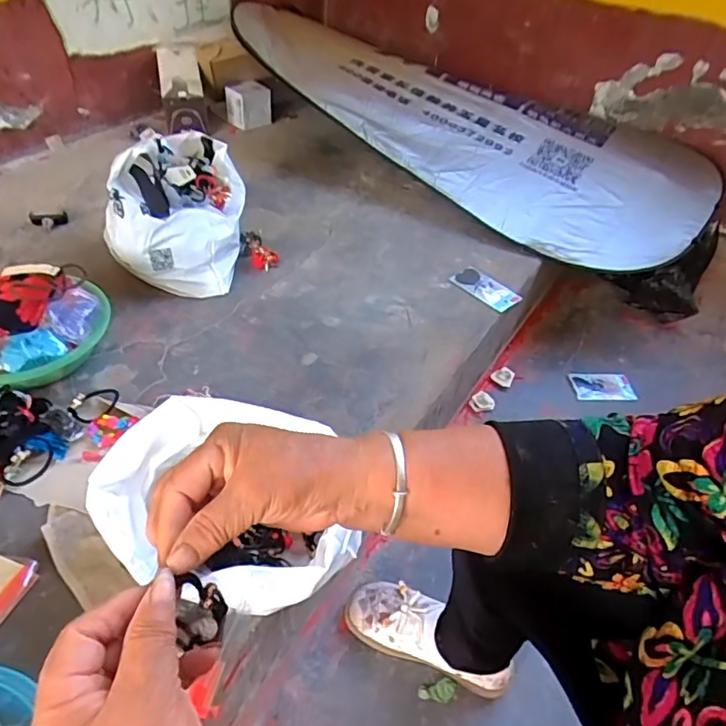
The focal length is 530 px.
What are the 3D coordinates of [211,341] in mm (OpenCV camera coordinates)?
(-263, -37, 914)

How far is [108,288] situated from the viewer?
1.014 meters

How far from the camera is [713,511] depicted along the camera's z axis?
0.917 ft

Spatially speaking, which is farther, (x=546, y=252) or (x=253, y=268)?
(x=546, y=252)

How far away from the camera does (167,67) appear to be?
156.8cm

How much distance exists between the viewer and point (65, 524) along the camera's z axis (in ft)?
2.124

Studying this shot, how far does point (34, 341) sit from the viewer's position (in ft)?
2.499

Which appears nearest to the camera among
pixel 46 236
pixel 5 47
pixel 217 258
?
pixel 217 258

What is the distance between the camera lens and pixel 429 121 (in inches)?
57.92

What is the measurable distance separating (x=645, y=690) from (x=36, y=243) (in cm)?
124.7

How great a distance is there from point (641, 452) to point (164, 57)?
1.729m

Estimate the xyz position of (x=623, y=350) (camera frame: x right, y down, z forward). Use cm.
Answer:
(62.3, -3.1, 126.3)

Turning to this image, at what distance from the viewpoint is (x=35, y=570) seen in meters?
0.601

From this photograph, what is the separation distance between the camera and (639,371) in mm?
1216

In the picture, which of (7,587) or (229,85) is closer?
(7,587)

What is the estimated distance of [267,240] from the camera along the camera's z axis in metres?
1.128

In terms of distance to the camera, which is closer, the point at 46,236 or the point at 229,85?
the point at 46,236

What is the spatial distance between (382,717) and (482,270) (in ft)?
2.718

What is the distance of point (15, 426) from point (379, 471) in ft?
1.994

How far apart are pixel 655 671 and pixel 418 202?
45.44 inches

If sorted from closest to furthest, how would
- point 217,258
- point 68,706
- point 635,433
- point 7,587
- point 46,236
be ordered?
point 68,706, point 635,433, point 7,587, point 217,258, point 46,236

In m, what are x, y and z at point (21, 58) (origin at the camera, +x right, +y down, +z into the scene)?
(-0.833, -0.742, 1.286)

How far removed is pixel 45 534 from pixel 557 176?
131.3 cm
